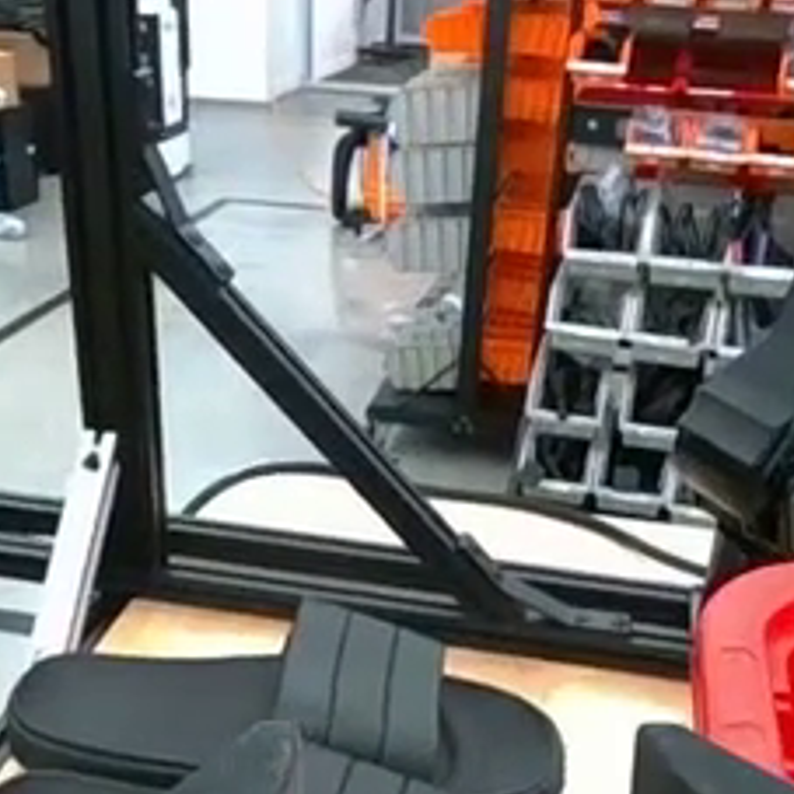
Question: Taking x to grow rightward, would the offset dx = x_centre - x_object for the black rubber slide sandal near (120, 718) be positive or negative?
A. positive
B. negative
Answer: A.

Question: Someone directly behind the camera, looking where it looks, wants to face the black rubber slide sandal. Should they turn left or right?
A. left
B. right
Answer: A.

